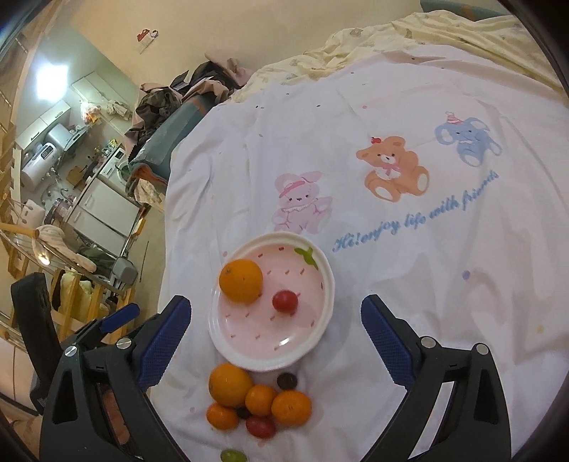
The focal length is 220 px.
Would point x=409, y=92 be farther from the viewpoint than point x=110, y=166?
No.

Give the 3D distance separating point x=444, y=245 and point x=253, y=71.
1.386 m.

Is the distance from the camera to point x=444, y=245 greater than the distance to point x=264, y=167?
No.

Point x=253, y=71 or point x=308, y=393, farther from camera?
Point x=253, y=71.

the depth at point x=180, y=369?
0.285 m.

